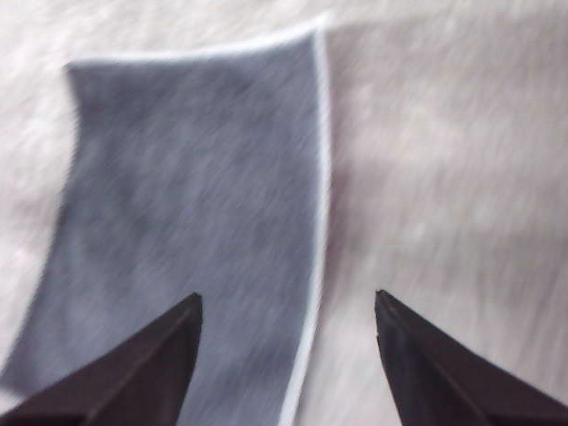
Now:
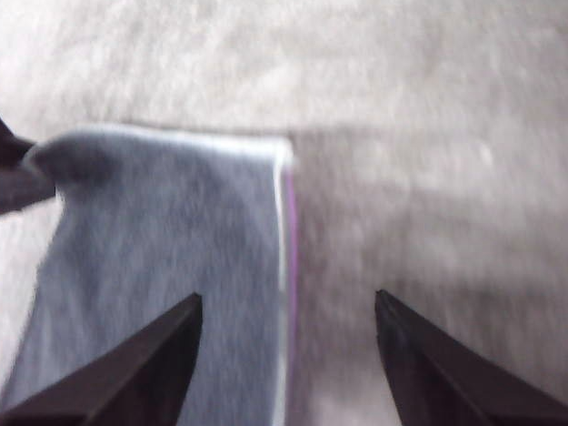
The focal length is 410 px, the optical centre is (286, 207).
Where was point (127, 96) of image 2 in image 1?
[144, 35]
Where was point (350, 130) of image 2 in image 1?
[357, 23]
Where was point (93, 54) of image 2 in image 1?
[99, 7]
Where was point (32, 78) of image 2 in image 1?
[25, 39]
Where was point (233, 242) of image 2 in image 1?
[266, 122]
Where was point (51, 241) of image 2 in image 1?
[73, 169]
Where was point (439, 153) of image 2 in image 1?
[424, 26]
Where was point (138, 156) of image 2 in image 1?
[164, 79]
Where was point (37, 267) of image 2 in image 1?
[59, 195]
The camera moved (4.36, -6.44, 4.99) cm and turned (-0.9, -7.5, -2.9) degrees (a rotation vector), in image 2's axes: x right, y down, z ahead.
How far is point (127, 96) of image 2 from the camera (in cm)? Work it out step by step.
In image 1: (144, 35)
Lens distortion: small
Corrected for the turn = (144, 35) rotated by (0.9, 7.5, 2.9) degrees = (210, 28)
Shift in x = 210 - 127 = 83 px
Pixels from centre = 210 - 286 = -76 px
Depth = (focal length * move right - pixels from centre * move ahead) / shift = (410 * 4.36 - (-76) * 4.99) / 83 = (1787.6 - (-379.24)) / 83 = 2166.84 / 83 = 26.1 cm
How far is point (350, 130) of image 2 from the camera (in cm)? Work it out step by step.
In image 1: (357, 23)
Lens distortion: small
Corrected for the turn = (357, 23) rotated by (0.9, 7.5, 2.9) degrees = (425, 14)
Shift in y = 14 - 130 = -116 px
Pixels from centre = 14 - 207 = -193 px
Depth = (focal length * move down - pixels from centre * move ahead) / shift = (410 * (-6.44) - (-193) * 4.99) / (-116) = (-2640.4 - (-963.07)) / (-116) = -1677.33 / (-116) = 14.5 cm
